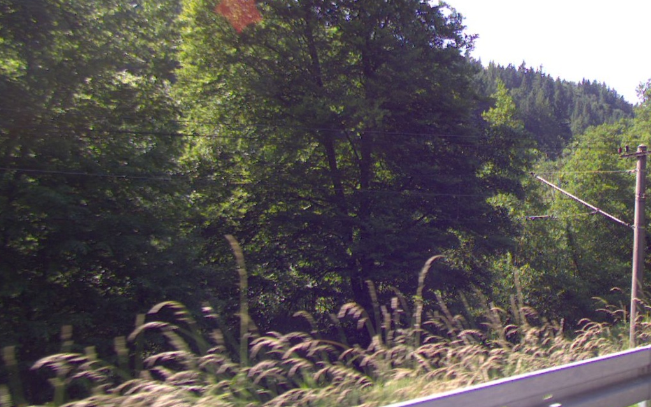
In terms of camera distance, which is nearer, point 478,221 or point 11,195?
point 11,195

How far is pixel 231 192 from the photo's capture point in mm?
28352

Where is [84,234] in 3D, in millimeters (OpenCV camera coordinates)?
(-6984, 884, 20137)

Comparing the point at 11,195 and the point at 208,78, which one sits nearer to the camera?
the point at 11,195

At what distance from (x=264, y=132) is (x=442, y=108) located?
844 centimetres

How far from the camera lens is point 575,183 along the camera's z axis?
2122 inches

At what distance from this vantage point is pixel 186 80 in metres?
31.9

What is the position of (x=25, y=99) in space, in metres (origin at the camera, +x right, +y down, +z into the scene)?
(-9.69, -3.29, 22.89)

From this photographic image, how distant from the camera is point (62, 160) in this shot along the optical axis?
2085 cm

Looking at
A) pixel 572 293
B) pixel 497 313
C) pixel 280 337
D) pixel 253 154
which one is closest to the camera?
pixel 280 337

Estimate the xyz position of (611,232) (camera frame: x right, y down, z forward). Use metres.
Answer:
(26.24, 2.56, 54.94)

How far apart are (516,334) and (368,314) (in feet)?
58.3

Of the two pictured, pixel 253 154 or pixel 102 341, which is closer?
pixel 102 341

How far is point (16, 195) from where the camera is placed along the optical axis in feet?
64.7

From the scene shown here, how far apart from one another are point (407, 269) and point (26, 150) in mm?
15216

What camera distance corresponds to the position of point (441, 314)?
27914 mm

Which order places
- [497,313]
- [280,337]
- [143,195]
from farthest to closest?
[497,313], [280,337], [143,195]

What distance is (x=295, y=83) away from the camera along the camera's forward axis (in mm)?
31982

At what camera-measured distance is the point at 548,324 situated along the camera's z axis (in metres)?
40.6

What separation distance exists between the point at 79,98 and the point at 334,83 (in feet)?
38.0

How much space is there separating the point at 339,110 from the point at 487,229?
37.8ft

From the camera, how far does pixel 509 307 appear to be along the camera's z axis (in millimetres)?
42779

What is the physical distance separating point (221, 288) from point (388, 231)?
7.69 metres
